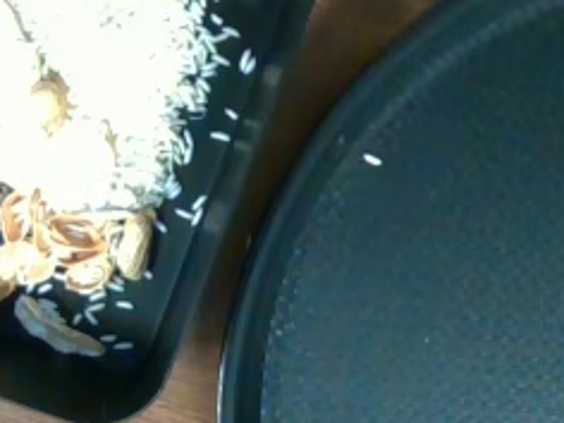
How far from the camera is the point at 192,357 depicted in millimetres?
290

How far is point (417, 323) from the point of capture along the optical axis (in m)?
0.288

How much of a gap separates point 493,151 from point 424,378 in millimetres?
88

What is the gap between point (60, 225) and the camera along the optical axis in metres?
0.273

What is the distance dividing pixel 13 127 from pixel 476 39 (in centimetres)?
16.2

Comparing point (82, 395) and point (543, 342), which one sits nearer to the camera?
point (82, 395)

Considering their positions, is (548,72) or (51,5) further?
(548,72)

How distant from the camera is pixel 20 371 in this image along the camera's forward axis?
266 mm

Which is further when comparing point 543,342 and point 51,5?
point 543,342

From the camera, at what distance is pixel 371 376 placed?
0.947ft

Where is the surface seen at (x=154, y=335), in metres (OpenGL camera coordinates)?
(-0.047, -0.046, -0.286)

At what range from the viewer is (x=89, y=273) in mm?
280

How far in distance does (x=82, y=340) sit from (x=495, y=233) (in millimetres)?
157

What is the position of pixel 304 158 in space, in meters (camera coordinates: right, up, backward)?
(0.008, 0.017, -0.264)

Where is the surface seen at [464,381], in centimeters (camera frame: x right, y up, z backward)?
(7.0, -6.5, -29.0)

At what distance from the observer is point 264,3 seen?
0.280m

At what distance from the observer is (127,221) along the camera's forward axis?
0.912ft

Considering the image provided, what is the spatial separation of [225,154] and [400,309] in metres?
0.086

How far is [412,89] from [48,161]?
0.128 meters

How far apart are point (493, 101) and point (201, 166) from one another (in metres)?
0.107

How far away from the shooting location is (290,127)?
28.4cm
